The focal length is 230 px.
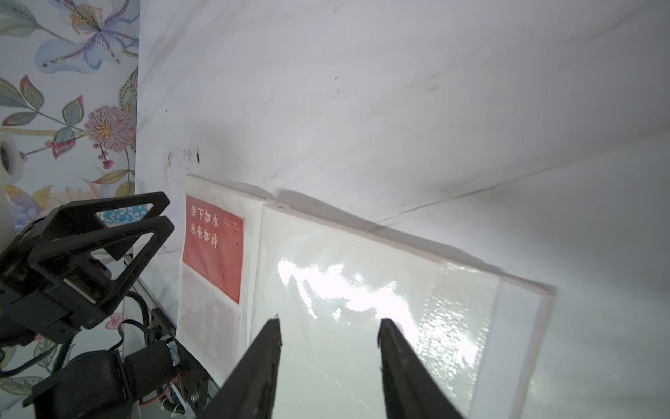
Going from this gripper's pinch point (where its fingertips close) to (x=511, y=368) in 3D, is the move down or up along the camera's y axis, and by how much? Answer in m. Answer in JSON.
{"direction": "down", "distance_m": 0.035}

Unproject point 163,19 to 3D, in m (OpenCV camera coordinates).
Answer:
(-0.269, -0.279, 0.384)

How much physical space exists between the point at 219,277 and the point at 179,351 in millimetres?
200

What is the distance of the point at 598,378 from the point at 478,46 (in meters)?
0.168

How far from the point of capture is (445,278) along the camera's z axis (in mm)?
144

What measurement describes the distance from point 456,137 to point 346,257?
10.6cm

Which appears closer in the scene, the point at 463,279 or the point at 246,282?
the point at 463,279

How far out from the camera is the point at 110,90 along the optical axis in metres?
0.493

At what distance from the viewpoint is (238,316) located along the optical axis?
0.264m

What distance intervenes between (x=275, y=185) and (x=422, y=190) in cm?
14.1

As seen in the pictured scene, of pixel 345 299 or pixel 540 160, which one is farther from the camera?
pixel 345 299

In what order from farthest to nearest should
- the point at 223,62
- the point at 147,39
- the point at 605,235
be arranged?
the point at 147,39 → the point at 223,62 → the point at 605,235

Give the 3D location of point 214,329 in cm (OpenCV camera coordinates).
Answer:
(-14.4, 15.2, 29.8)

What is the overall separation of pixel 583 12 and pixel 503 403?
0.627 feet

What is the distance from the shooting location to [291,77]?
0.218 meters

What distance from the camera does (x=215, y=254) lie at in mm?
289

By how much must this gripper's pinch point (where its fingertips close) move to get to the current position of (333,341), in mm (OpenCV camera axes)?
(4, 55, 94)

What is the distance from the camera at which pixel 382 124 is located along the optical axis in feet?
0.551

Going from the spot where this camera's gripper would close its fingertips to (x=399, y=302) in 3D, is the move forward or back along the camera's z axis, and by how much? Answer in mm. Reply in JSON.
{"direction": "forward", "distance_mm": 65}

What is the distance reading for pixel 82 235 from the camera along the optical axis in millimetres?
167

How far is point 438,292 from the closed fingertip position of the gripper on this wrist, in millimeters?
86

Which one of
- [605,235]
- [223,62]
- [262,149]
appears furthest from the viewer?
[223,62]

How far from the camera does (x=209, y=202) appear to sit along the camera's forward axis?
29.1 centimetres

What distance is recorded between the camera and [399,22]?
160 mm

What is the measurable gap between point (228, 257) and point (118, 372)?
0.805 feet

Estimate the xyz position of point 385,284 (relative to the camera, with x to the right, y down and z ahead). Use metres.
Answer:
(0.041, 0.054, 0.164)

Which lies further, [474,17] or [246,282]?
[246,282]
